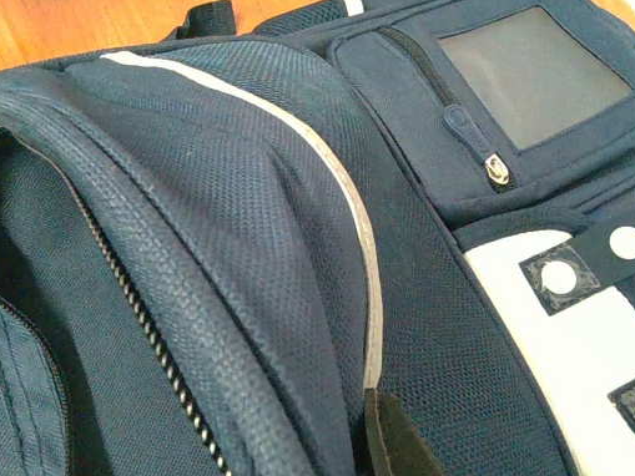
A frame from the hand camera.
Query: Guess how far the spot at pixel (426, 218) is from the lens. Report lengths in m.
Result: 0.189 m.
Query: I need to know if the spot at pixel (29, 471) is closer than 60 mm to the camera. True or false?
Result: False.
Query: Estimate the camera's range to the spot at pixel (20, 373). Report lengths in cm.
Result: 16.7 cm.
